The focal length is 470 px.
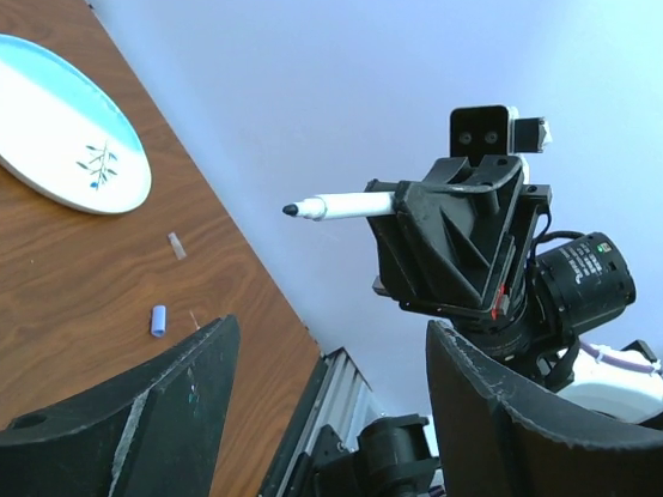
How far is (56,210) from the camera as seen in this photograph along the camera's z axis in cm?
44.3

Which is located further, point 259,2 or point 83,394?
point 259,2

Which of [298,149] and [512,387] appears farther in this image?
[298,149]

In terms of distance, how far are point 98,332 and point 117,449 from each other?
381 millimetres

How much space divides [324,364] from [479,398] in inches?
27.32

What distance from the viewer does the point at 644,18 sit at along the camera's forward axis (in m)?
0.589

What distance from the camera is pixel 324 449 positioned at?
1.963 ft

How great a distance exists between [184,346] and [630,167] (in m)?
0.714

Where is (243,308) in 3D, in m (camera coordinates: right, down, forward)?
(-0.117, 0.080, 0.633)

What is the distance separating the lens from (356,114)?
0.713 metres

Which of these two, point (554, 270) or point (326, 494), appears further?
point (326, 494)

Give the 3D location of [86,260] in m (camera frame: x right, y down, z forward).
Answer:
(-0.227, 0.011, 0.443)

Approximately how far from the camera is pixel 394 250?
0.719ft

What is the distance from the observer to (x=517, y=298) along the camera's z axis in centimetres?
28.4

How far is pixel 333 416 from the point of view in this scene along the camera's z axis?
68.0cm

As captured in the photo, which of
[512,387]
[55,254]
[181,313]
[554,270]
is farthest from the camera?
[181,313]

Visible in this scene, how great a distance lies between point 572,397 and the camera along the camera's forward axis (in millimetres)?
407

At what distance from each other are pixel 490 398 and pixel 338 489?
0.499 m

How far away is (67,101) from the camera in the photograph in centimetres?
52.5

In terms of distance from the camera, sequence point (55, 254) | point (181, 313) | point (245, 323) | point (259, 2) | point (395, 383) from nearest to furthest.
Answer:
point (55, 254), point (181, 313), point (245, 323), point (259, 2), point (395, 383)

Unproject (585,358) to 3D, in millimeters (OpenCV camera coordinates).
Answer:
(232, 101, 410)

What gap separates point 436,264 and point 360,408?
606 mm

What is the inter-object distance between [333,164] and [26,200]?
0.430 m
